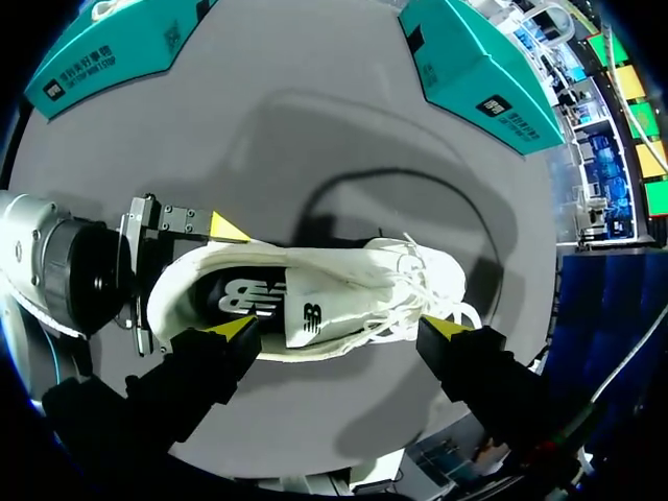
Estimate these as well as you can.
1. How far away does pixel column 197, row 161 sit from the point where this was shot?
about 18.9 cm
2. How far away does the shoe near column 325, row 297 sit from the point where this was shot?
about 13.9 cm
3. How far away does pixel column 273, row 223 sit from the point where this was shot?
about 21.4 cm
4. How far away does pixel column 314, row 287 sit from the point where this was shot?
about 14.2 cm
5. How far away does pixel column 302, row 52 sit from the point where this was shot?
about 22.7 cm
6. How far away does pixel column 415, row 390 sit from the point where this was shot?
about 26.3 cm
